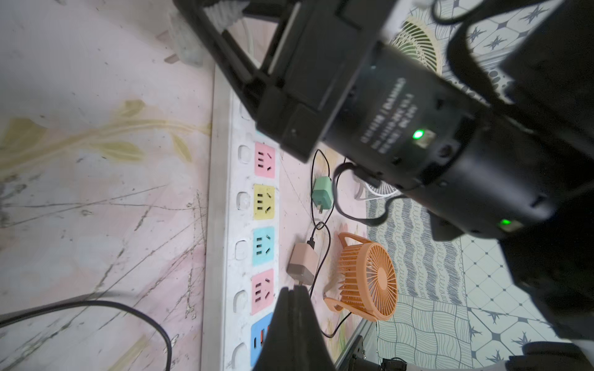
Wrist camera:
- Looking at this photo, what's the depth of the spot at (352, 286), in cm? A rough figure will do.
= 39
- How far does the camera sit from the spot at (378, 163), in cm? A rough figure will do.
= 10
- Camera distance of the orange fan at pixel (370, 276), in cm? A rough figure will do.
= 39
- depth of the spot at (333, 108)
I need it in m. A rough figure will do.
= 0.08
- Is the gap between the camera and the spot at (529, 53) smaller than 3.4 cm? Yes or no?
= No
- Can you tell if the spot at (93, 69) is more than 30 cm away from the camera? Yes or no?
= No
